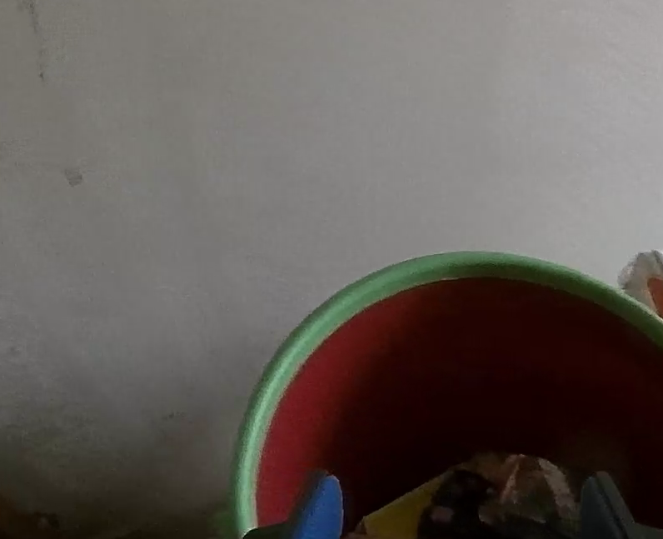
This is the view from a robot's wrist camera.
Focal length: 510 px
Q: Checking: how far is the surface at column 212, row 205 from my camera right now? [cm]
A: 34.0
Q: Say the depth of the surface at column 431, row 345. [cm]
A: 28.2
Q: Please report the distance between the lens and the surface at column 202, row 227. [cm]
A: 34.8
Q: From where the camera is, is the surface at column 237, row 82 the more distant one compared to the surface at column 616, row 304?
A: Yes
Q: What's the distance to the surface at column 221, row 84 from the camera position? [cm]
A: 28.8
